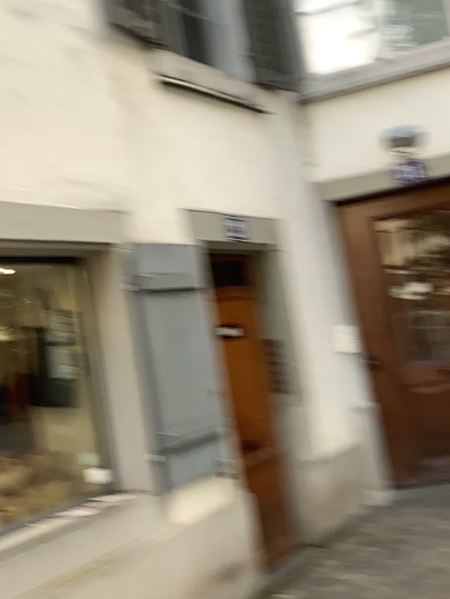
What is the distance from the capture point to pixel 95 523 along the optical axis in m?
4.11

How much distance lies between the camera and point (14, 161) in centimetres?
407

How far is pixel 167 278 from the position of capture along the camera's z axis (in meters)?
4.86

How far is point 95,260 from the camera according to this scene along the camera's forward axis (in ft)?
15.5

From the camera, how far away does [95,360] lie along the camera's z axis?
4792 millimetres

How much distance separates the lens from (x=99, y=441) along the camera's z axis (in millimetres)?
4830

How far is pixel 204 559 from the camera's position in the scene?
4.86 m
